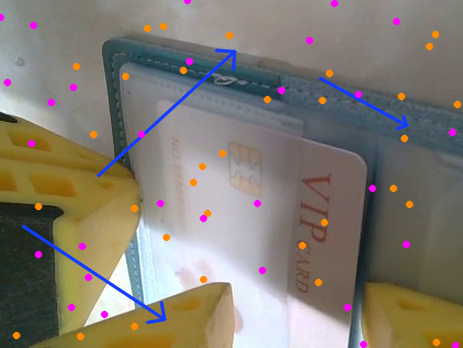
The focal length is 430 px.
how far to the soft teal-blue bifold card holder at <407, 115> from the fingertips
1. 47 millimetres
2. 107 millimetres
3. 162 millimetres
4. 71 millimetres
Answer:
1. 47 millimetres
